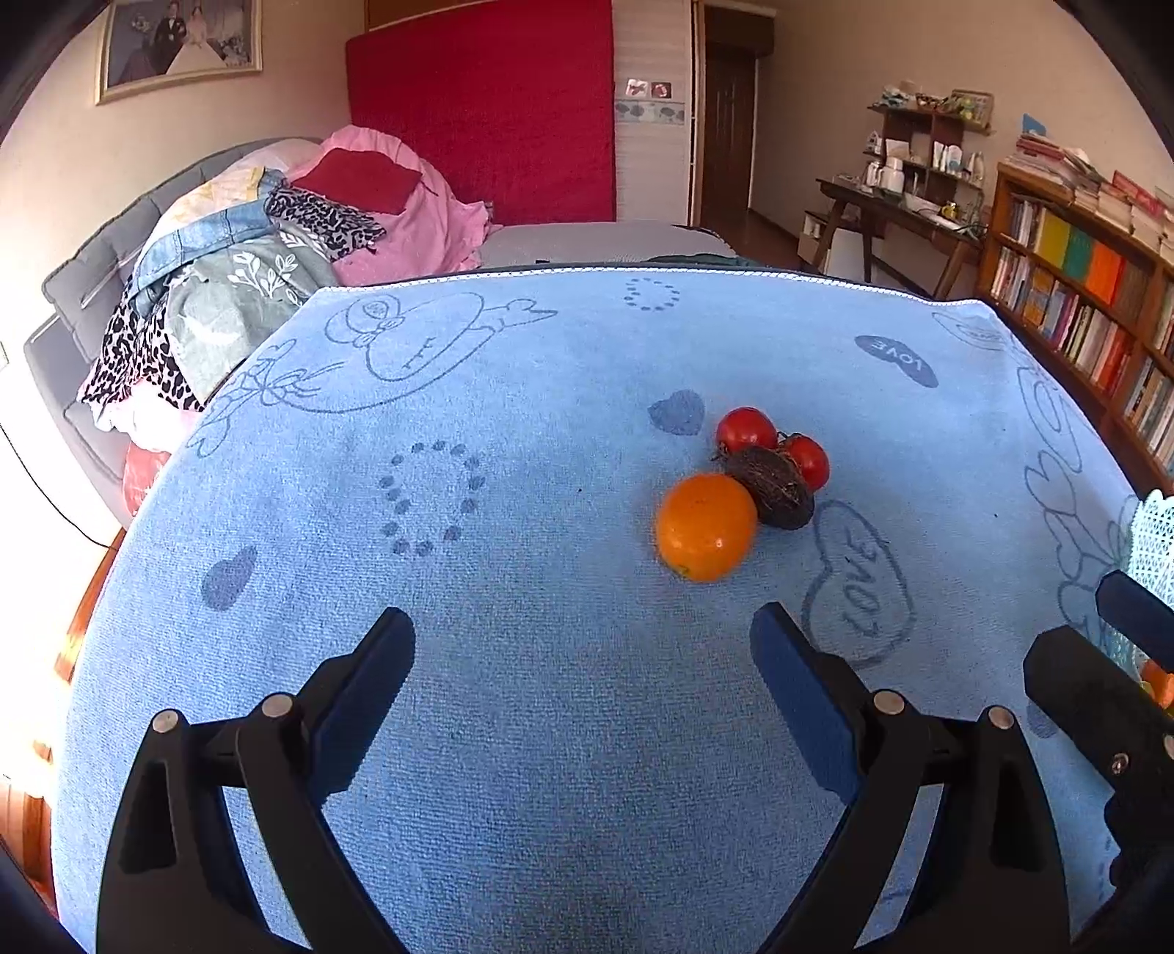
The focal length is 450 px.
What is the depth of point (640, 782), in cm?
11.5
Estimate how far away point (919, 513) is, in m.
0.183
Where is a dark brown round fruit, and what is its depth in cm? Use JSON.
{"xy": [772, 478], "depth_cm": 16.0}
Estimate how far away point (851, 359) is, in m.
0.280
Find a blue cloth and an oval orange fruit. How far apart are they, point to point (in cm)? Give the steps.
Blue cloth: at (585, 770), depth ~ 11.8 cm
Oval orange fruit: at (706, 521), depth ~ 15.3 cm
Offset across the image ~ 8.5 cm
Depth offset = 15.3 - 11.8 = 3.5 cm
Distance = sqrt(offset across the image**2 + depth offset**2) = sqrt(8.5**2 + 3.5**2) = 9.2 cm
